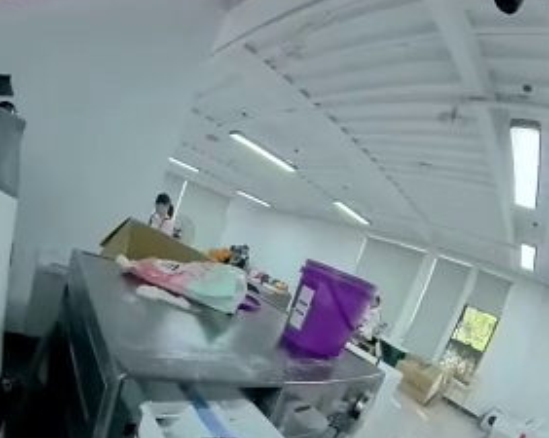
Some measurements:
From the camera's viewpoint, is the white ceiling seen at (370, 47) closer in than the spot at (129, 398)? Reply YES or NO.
NO
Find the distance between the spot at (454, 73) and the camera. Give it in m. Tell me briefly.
The spot at (454, 73) has a depth from the camera of 1.918 m.
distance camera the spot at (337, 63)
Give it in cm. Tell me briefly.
The z-distance from the camera to the spot at (337, 63) is 235.4 cm.
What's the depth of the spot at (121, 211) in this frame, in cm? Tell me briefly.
The camera is separated from the spot at (121, 211) by 151.8 cm.
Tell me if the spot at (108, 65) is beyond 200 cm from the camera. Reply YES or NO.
NO
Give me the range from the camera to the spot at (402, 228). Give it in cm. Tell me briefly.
The spot at (402, 228) appears at a camera distance of 545.3 cm.
